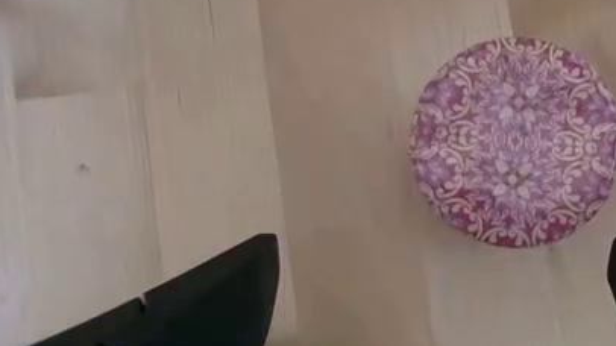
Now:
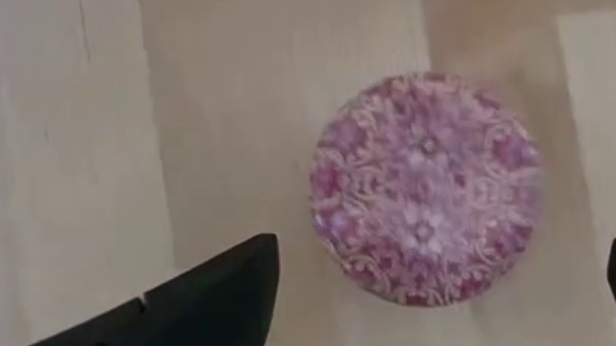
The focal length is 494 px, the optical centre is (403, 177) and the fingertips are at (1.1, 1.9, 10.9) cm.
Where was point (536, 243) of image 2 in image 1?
out of view
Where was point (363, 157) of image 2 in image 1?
[459, 112]
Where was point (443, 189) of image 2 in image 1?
[531, 142]
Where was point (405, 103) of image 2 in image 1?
[498, 65]
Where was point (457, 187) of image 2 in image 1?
[544, 140]
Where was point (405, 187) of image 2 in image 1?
[497, 139]
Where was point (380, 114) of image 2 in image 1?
[474, 74]
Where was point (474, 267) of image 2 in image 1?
[559, 212]
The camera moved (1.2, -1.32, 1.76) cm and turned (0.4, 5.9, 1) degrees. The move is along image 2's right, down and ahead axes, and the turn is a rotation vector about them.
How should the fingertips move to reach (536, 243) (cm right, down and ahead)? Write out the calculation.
Match in image 1: out of view, so can't triangulate
Depth ≈ 17.6 cm
Right of the camera = (x − centre x) × depth / focal length = (536 − 403) × 17.6 / 494 = 4.7 cm
Down from the camera = (y − centre y) × depth / focal length = (243 − 177) × 17.6 / 494 = 2.4 cm
From the fingertips = (right, down, depth) − fingertips = (4.7, 2.4, 17.6) − (1.1, 1.9, 10.9) = (3.6, 0.5, 6.7) cm
If I closed now, would that point be between the fingertips? no
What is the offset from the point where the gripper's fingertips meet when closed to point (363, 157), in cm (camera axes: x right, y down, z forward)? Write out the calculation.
Match in image 1: (459, 112)
Lens distortion: small
Corrected for the turn = (459, 112) rotated by (-0.4, -5.9, -1) degrees = (407, 115)
Disparity in x = 407 − 363 = 44 px
Pixels from centre = 407 − 403 = 4 px
Depth = (focal length × move right − pixels from centre × move ahead) / disparity = (494 × 1.2 − 4 × 1.76) / 44 = (592.8 − 7.04) / 44 = 585.76 / 44 = 13.3 cm
Right of the camera = (x − centre x) × depth / focal length = (363 − 403) × 13.3 / 494 = -1.1 cm
Down from the camera = (y − centre y) × depth / focal length = (157 − 177) × 13.3 / 494 = -0.5 cm
From the fingertips = (right, down, depth) − fingertips = (-1.1, -0.5, 13.3) − (1.1, 1.9, 10.9) = (-2.2, -2.4, 2.4) cm
If I closed now, would that point be between the fingertips? no
